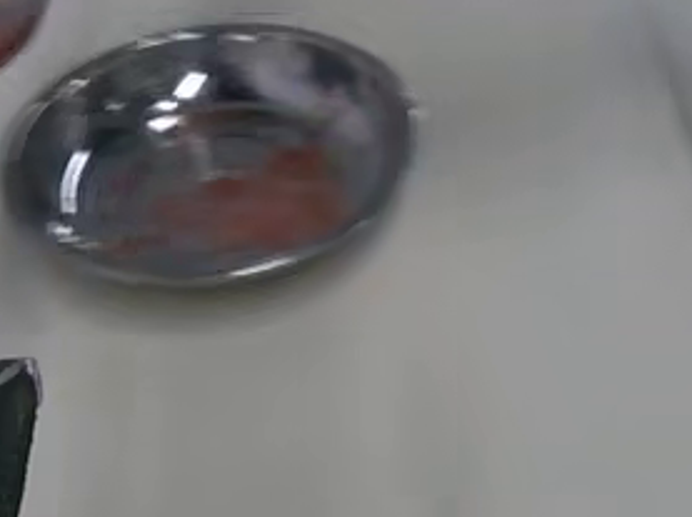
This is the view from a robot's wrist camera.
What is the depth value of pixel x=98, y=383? ~28.6 cm
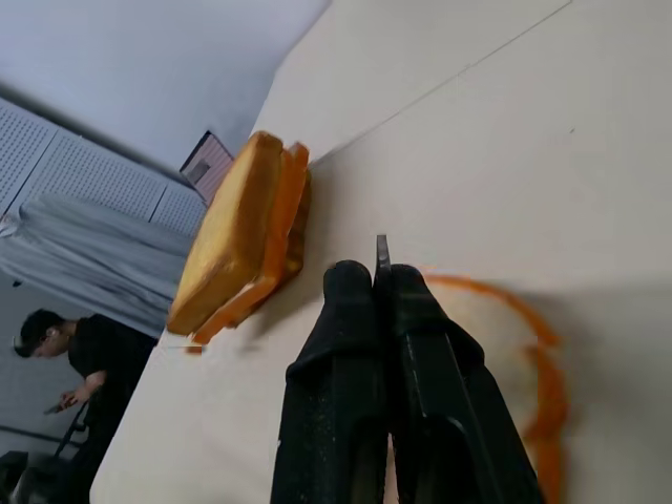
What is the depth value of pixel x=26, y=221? ~125.6 cm
